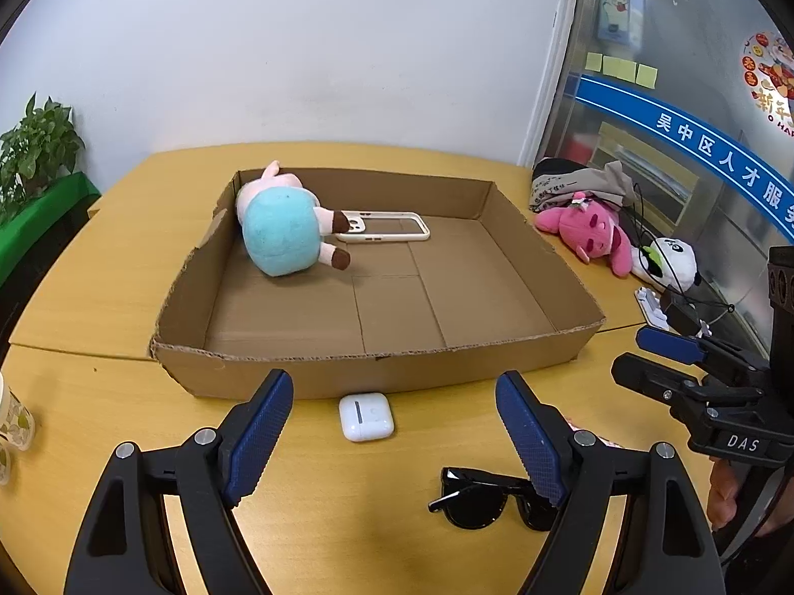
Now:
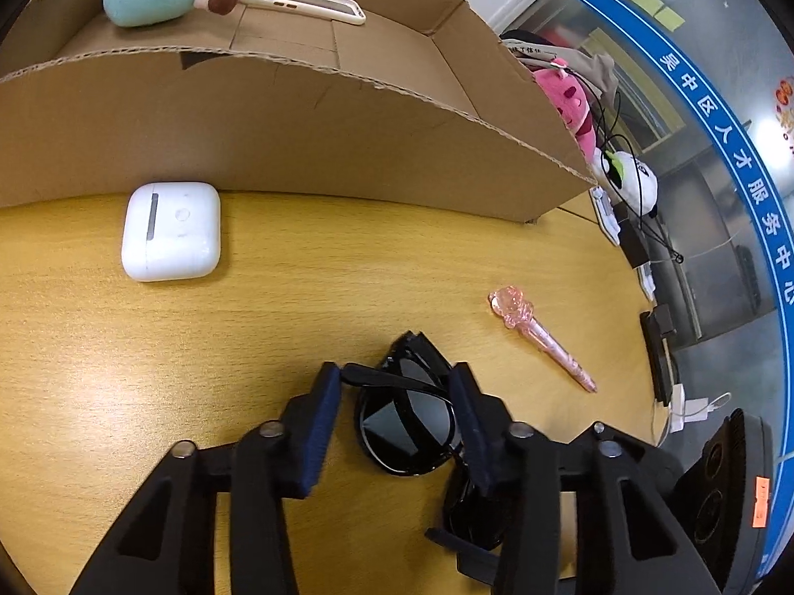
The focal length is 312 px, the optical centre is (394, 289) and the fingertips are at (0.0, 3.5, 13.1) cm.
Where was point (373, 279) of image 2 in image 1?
[472, 426]
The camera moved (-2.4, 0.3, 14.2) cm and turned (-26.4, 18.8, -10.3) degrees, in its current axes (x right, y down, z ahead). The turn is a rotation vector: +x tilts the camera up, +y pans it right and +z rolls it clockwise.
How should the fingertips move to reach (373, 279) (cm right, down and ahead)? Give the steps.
In image 1: (472, 426)
Lens distortion: too large to triangulate
Depth by eye ≈ 15.5 cm
Right of the camera = (x - centre x) * depth / focal length = (373 - 394) * 15.5 / 312 = -1.0 cm
Down from the camera = (y - centre y) * depth / focal length = (279 - 289) * 15.5 / 312 = -0.5 cm
Offset = (right, down, depth) - fingertips = (-1.0, -0.5, 15.5) - (0.0, 3.5, 13.1) = (-1.0, -4.0, 2.4) cm
If I closed now, would that point be between the fingertips? no
